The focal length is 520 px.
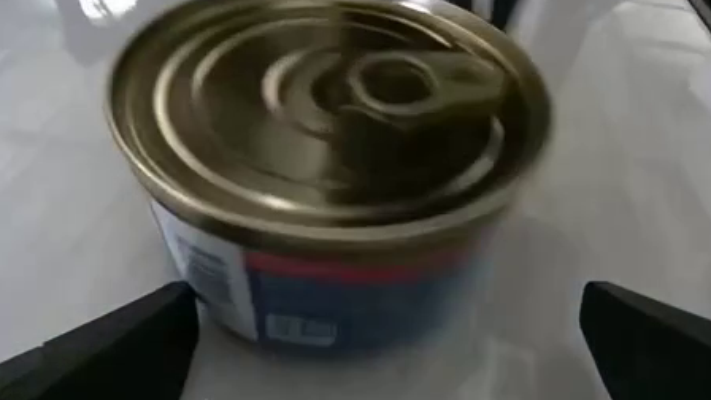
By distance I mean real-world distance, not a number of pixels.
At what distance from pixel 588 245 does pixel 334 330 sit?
0.082 m

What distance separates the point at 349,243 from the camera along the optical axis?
0.245ft

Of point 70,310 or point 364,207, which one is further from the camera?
point 70,310

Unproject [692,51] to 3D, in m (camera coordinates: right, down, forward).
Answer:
(0.146, -0.064, 0.225)

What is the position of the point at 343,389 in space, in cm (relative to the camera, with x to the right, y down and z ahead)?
(-0.2, 3.9, 10.4)

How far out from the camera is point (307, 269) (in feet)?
0.259

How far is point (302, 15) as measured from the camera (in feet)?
0.358

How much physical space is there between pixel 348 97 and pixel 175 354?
57 mm

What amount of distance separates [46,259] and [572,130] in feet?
0.527

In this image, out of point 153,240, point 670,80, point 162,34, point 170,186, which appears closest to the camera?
point 170,186

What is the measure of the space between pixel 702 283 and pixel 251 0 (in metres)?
0.131

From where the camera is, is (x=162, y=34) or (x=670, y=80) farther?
(x=670, y=80)

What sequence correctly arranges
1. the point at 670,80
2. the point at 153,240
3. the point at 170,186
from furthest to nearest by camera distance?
the point at 670,80
the point at 153,240
the point at 170,186

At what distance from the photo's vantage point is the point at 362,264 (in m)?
0.078

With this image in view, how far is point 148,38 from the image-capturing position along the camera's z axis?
0.097 m

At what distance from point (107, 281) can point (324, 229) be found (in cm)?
6.8

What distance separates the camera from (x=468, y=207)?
8.1 cm

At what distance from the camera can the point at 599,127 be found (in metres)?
0.178

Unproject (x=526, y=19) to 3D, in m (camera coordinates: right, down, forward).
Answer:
(0.075, -0.080, 0.230)

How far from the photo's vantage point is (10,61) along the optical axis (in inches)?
6.74

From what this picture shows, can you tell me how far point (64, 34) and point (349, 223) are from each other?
0.536 feet

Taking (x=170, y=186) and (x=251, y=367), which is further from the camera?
(x=251, y=367)

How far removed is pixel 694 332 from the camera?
0.079 metres
